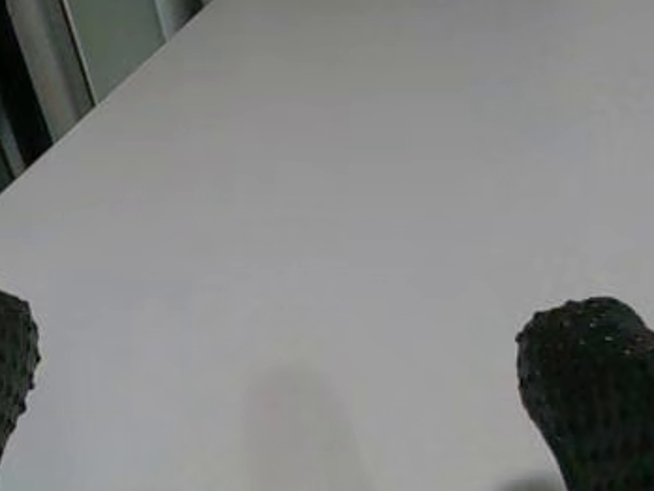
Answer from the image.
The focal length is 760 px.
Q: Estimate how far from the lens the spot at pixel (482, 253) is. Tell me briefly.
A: The z-distance from the camera to the spot at pixel (482, 253) is 25.1 cm.
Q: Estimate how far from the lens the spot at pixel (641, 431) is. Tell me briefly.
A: The z-distance from the camera to the spot at pixel (641, 431) is 8.3 cm.
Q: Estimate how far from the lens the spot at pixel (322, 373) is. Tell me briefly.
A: The z-distance from the camera to the spot at pixel (322, 373) is 21.0 cm.
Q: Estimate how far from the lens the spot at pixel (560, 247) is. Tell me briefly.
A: The z-distance from the camera to the spot at pixel (560, 247) is 24.8 cm.
